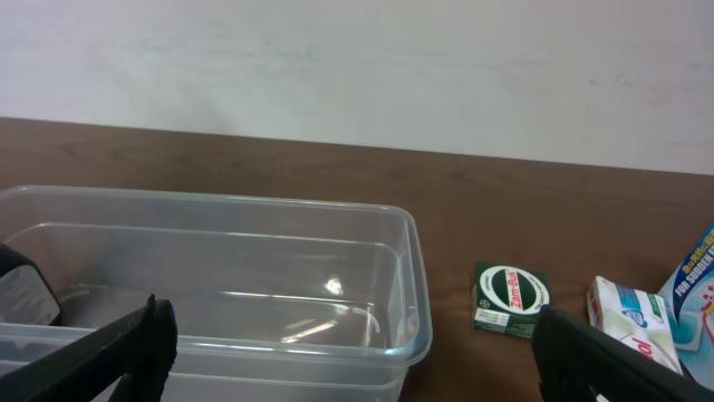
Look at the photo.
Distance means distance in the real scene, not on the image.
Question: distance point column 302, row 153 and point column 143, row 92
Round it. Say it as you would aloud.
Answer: Thirty centimetres

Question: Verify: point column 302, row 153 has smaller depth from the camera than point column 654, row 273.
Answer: No

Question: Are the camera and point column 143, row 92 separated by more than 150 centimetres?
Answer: No

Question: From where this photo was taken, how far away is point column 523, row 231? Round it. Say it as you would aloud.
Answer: Forty-two centimetres

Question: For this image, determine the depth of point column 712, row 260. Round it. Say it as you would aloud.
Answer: Twenty-seven centimetres

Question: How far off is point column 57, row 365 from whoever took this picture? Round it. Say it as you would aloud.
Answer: Six centimetres

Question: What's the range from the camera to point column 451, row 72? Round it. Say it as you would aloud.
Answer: Fifty-two centimetres

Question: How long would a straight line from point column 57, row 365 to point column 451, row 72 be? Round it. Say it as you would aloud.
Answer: Fifty-four centimetres

